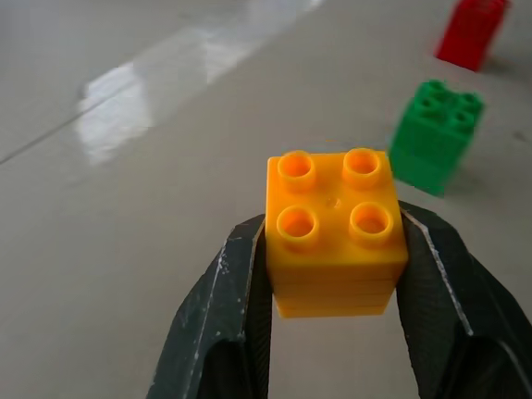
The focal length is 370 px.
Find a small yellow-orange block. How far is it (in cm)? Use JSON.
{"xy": [334, 228], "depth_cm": 8.5}
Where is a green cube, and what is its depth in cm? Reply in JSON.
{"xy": [432, 138], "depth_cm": 15.7}
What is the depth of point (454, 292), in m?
0.062
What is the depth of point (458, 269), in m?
0.066
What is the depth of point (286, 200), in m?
0.090
